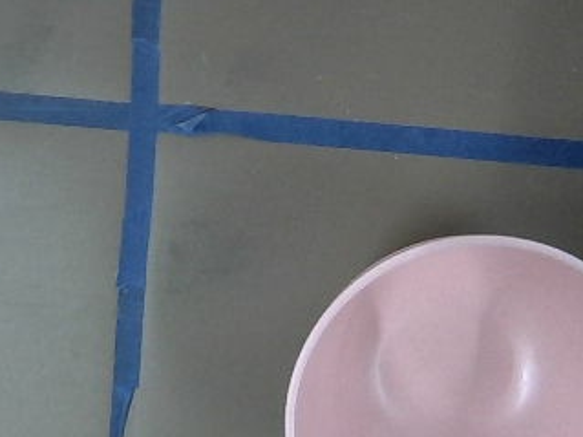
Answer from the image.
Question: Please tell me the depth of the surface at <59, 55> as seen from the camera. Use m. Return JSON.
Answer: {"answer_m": 0.299}

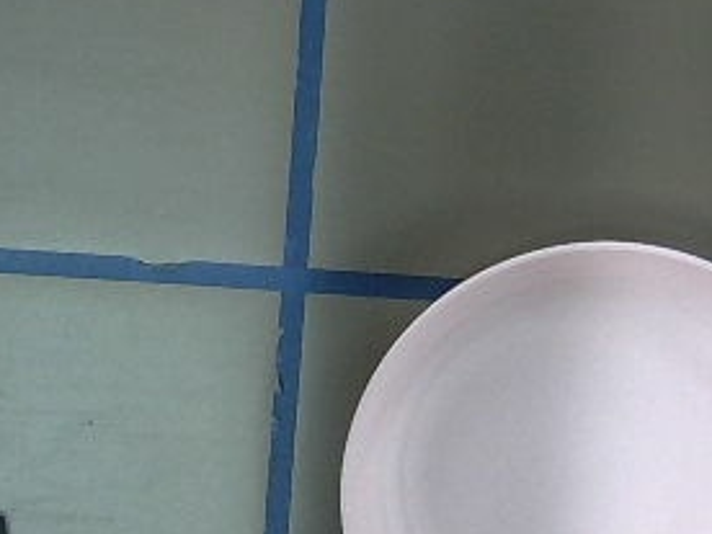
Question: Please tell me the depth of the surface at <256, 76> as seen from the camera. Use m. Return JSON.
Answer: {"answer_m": 0.469}

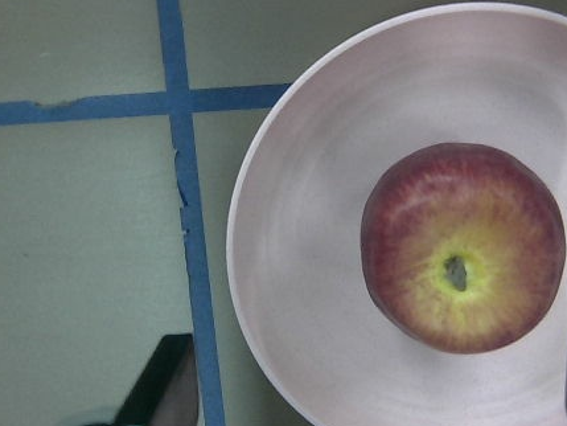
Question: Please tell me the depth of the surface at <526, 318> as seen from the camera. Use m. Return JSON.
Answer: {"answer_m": 0.201}

